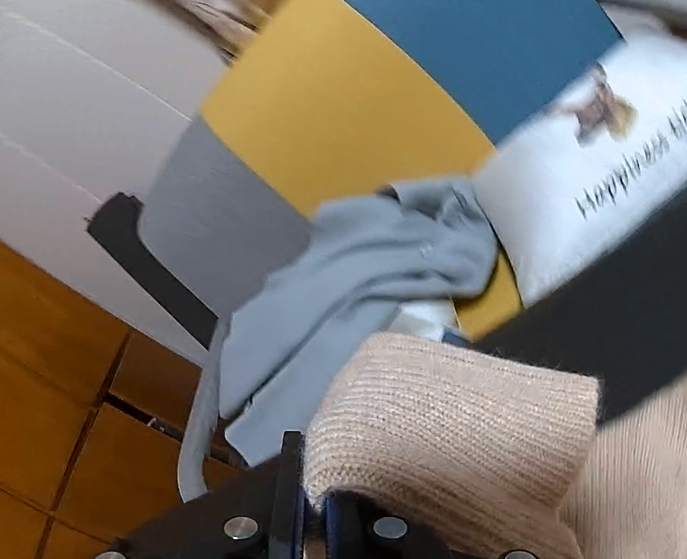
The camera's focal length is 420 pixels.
What is the true 3D distance from the spot at 83,516 to the spot at 83,279?

80.3 centimeters

How far does the camera sit from the spot at 29,223?

114.4 centimeters

How far would I have to move to get from the spot at 29,223 to the spot at 541,491 in a straight line?

154.6 centimeters

Between the spot at 83,516 and the spot at 83,279, what's closest to the camera?

the spot at 83,516

Which is further into the scene, the spot at 271,557 or the spot at 541,491?

the spot at 541,491

How much distance lies between the spot at 553,500 and the spot at 332,159, point to point?

75.4 centimeters

